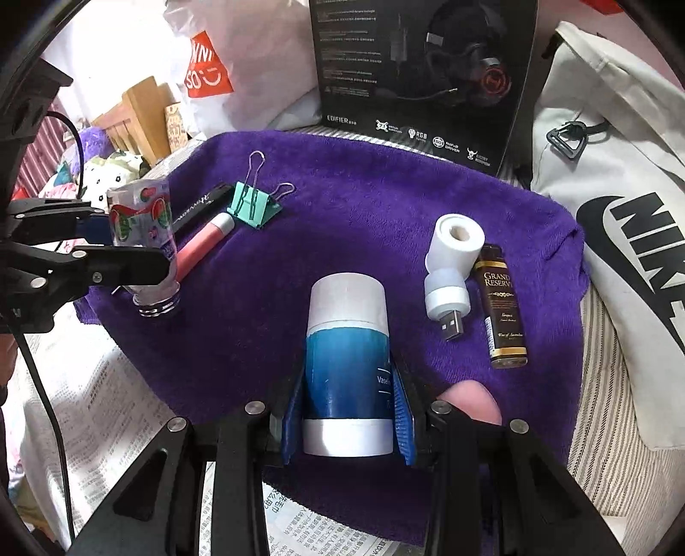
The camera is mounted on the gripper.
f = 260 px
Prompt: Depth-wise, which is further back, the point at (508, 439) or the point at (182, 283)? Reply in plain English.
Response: Of the two, the point at (508, 439) and the point at (182, 283), the farther is the point at (182, 283).

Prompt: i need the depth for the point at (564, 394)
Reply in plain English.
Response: The distance between the camera and the point at (564, 394) comes out to 0.083 meters.

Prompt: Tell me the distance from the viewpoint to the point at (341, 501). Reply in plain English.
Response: The distance between the camera and the point at (341, 501) comes out to 0.088 meters.

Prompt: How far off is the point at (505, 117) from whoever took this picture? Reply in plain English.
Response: The distance between the camera and the point at (505, 117) comes out to 0.159 meters.

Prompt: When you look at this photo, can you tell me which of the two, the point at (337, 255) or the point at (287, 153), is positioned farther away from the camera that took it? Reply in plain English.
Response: Checking the point at (337, 255) against the point at (287, 153), the farther from the camera turns out to be the point at (287, 153).

